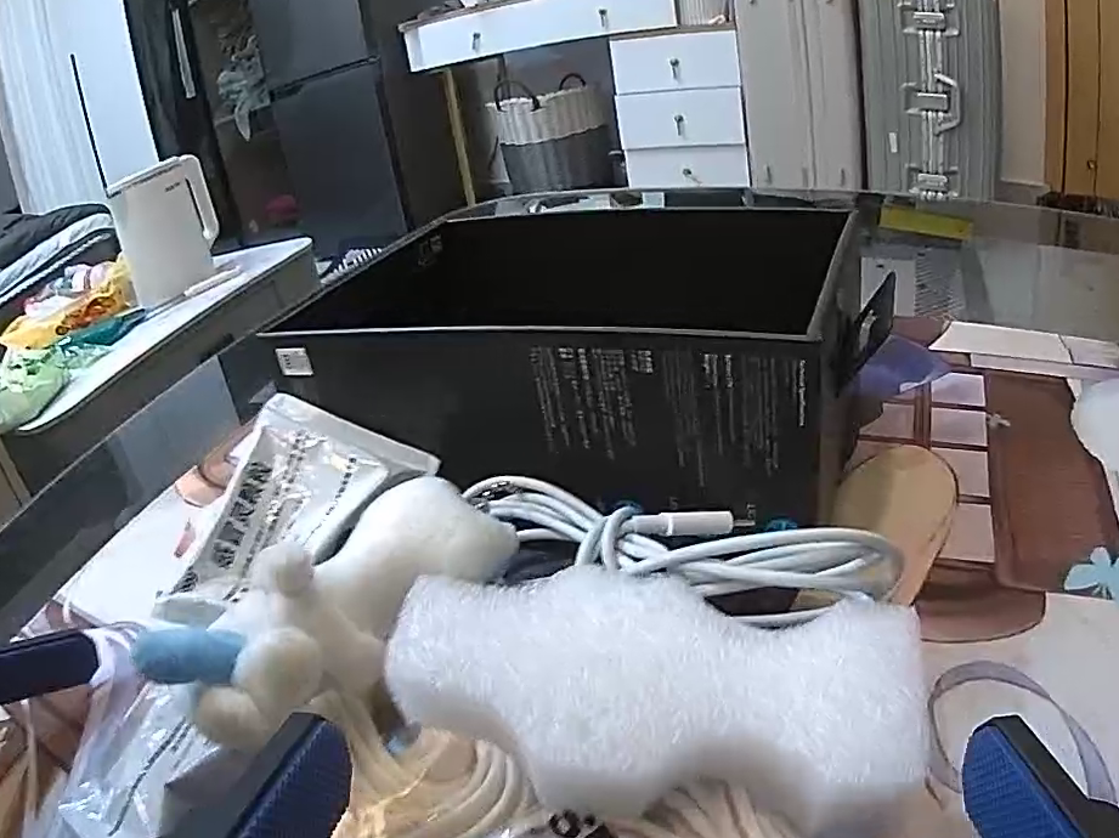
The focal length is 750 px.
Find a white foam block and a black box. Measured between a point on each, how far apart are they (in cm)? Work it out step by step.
White foam block: pixel (625, 691), depth: about 11.5 cm
Black box: pixel (653, 356), depth: about 17.5 cm
Gap across the image: about 6.6 cm
Depth gap = 17.5 - 11.5 = 6.0 cm
Straight-line distance = sqrt(gap across the image^2 + depth gap^2) = sqrt(6.6^2 + 6.0^2) = 8.9 cm
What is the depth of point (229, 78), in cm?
207.1
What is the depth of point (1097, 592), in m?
0.19
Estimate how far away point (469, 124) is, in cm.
212.4
